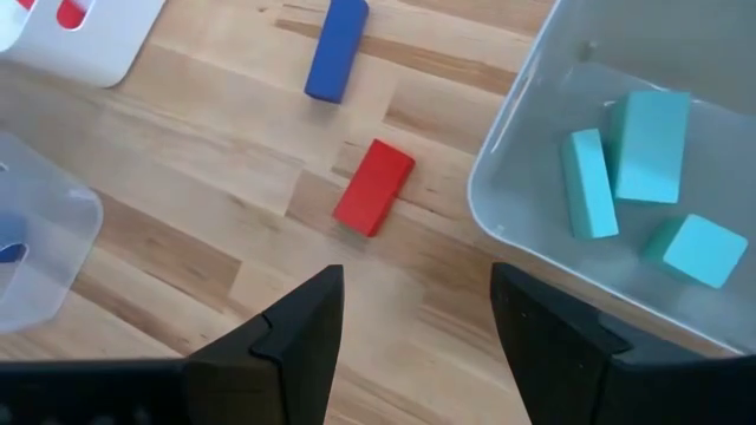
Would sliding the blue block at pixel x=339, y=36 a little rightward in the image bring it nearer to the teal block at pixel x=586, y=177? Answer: yes
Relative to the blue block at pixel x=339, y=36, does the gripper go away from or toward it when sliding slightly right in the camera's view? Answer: away from
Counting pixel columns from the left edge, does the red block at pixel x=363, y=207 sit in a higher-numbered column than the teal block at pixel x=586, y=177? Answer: no
